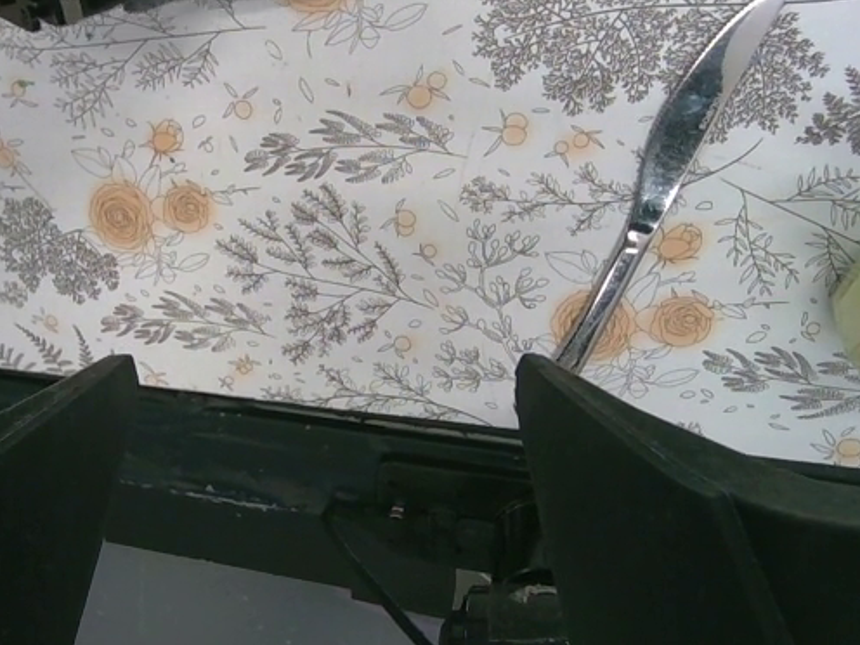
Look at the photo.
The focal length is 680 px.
Query: How far ahead of your fingertips is the silver knife @ (694, 108), counting only the way the gripper faces?
Options: 17 cm | 36 cm | 80 cm
Result: 17 cm
Query: Left or right: where is the silver knife @ (694, 108) relative to the jaws?
Options: left | right
Result: right
